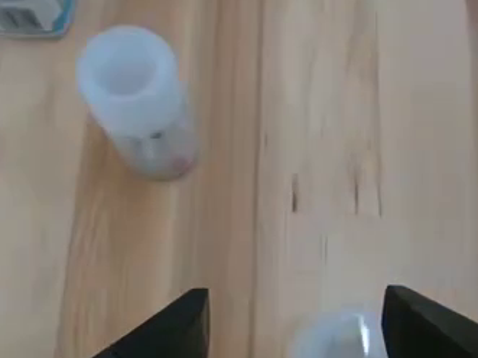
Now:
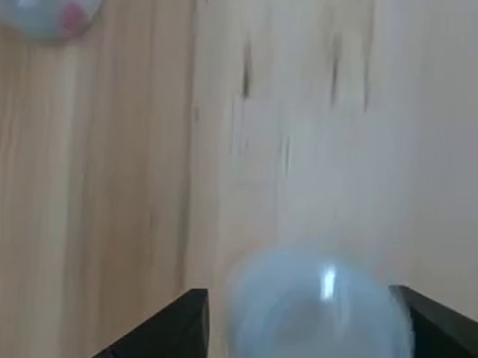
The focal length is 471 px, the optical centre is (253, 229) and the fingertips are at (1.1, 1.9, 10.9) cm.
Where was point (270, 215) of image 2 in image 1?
[316, 295]
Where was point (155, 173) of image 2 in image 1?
[232, 268]
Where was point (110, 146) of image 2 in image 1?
[201, 249]
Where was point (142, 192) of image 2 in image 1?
[223, 282]
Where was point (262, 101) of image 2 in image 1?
[306, 214]
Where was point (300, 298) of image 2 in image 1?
[336, 340]
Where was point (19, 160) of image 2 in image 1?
[138, 260]
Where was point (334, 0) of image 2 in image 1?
[353, 145]
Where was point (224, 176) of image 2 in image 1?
[281, 268]
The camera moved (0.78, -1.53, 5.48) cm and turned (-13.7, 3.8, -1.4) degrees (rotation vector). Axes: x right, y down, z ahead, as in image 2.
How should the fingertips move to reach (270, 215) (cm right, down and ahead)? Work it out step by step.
In image 1: (316, 295)
Lens distortion: small
Without the rotation = (316, 295) rotated by (13.7, -3.8, 1.4) degrees = (284, 183)
Shift in y = 183 − 215 = -32 px
Pixels from centre = 183 − 229 = -46 px
Depth = (focal length × move down − pixels from centre × move ahead) ÷ shift = (471 × (-1.53) − (-46) × 5.48) ÷ (-32) = (-720.63 − (-252.08)) ÷ (-32) = -468.55 ÷ (-32) = 14.6 cm
Right of the camera = (x − centre x) × depth ÷ focal length = (270 − 253) × 14.6 ÷ 471 = 0.5 cm
Down from the camera = (y − centre y) × depth ÷ focal length = (215 − 229) × 14.6 ÷ 471 = -0.4 cm
Offset = (right, down, depth) − fingertips = (0.5, -0.4, 14.6) − (1.1, 1.9, 10.9) = (-0.6, -2.3, 3.7) cm
If I closed now, would that point be between the fingertips? no
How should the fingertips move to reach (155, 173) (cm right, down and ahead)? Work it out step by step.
In image 1: (232, 268)
Lens distortion: small
Without the rotation = (232, 268) rotated by (13.7, -3.8, 1.4) degrees = (201, 154)
Shift in x = 201 − 155 = 46 px
Pixels from centre = 201 − 253 = -52 px
Depth = (focal length × move right − pixels from centre × move ahead) ÷ shift = (471 × 0.78 − (-52) × 5.48) ÷ 46 = (367.38 − (-284.96)) ÷ 46 = 652.34 ÷ 46 = 14.2 cm
Right of the camera = (x − centre x) × depth ÷ focal length = (155 − 253) × 14.2 ÷ 471 = -3.0 cm
Down from the camera = (y − centre y) × depth ÷ focal length = (173 − 229) × 14.2 ÷ 471 = -1.7 cm
Offset = (right, down, depth) − fingertips = (-3.0, -1.7, 14.2) − (1.1, 1.9, 10.9) = (-4.1, -3.6, 3.3) cm
If I closed now, would that point be between the fingertips? no
